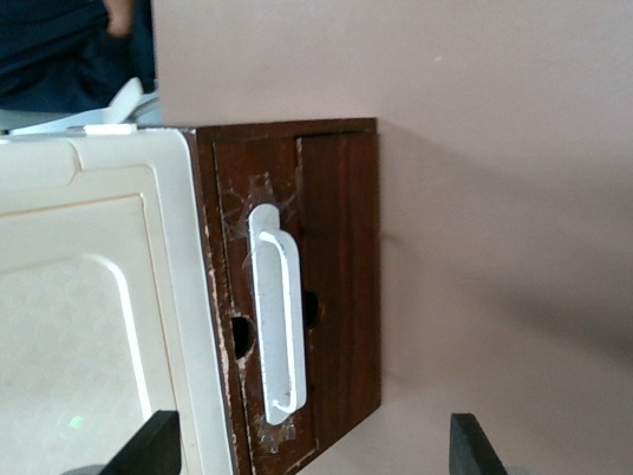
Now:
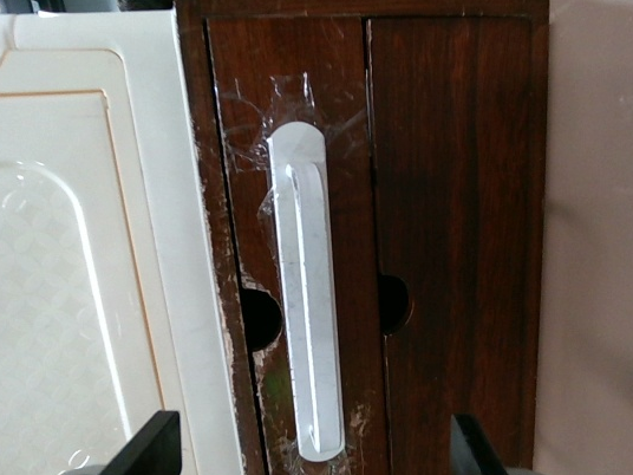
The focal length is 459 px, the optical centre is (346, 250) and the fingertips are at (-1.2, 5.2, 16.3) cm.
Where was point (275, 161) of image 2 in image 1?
[254, 230]
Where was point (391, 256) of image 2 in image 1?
[313, 279]
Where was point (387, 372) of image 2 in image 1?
[312, 353]
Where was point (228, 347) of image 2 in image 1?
[225, 360]
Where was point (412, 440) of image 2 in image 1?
[325, 394]
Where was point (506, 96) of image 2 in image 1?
[362, 176]
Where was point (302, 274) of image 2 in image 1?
[288, 302]
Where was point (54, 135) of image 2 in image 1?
[106, 230]
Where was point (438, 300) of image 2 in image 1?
[335, 301]
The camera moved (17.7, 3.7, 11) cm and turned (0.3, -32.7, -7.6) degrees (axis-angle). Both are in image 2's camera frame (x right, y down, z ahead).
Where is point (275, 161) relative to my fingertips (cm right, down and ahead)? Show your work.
In image 1: (254, 230)
Lens distortion: small
With the camera's turn undone = (254, 230) rotated by (-0.3, 32.7, 7.6) degrees = (528, 237)
Disparity in x = 528 - 275 = 253 px
Pixels from centre = 528 - 346 = 182 px
Depth = (focal length * move right - pixels from centre * move ahead) / disparity = (459 * 17.7 - 182 * 11) / 253 = (8124.3 - 2002) / 253 = 6122.3 / 253 = 24.2 cm
Right of the camera = (x - centre x) * depth / focal length = (275 - 346) * 24.2 / 459 = -3.7 cm
Down from the camera = (y - centre y) * depth / focal length = (161 - 250) * 24.2 / 459 = -4.7 cm
Offset = (right, down, depth) - fingertips = (-3.7, -4.7, 24.2) - (-1.2, 5.2, 16.3) = (-2.5, -9.9, 7.9) cm
Between the fingers? no
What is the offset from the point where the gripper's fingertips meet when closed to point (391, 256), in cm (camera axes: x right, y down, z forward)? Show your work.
In image 1: (313, 279)
Lens distortion: small
With the camera's turn undone = (313, 279) rotated by (-0.3, 32.7, 7.6) degrees = (591, 300)
Disparity in x = 591 - 391 = 200 px
Pixels from centre = 591 - 346 = 245 px
Depth = (focal length * move right - pixels from centre * move ahead) / disparity = (459 * 17.7 - 245 * 11) / 200 = (8124.3 - 2695) / 200 = 5429.3 / 200 = 27.1 cm
Right of the camera = (x - centre x) * depth / focal length = (391 - 346) * 27.1 / 459 = 2.7 cm
Down from the camera = (y - centre y) * depth / focal length = (256 - 250) * 27.1 / 459 = 0.4 cm
Offset = (right, down, depth) - fingertips = (2.7, 0.4, 27.1) - (-1.2, 5.2, 16.3) = (3.9, -4.8, 10.8) cm
Between the fingers? no
